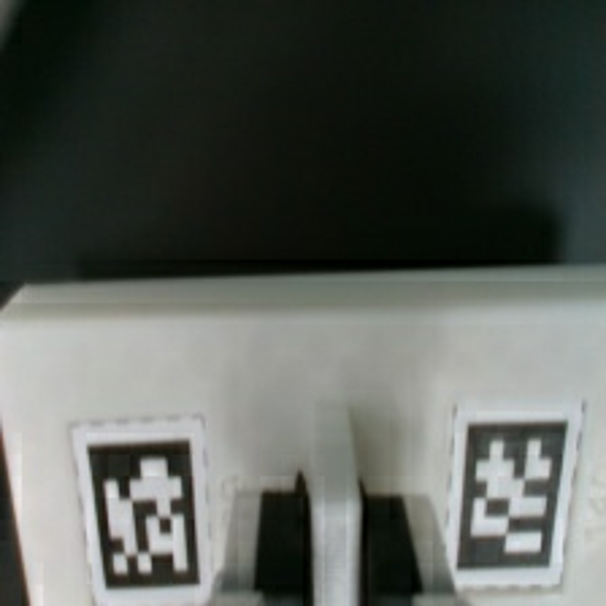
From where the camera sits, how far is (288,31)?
0.100 m

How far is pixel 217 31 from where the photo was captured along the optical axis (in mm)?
99

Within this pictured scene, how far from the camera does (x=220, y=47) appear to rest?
0.100m
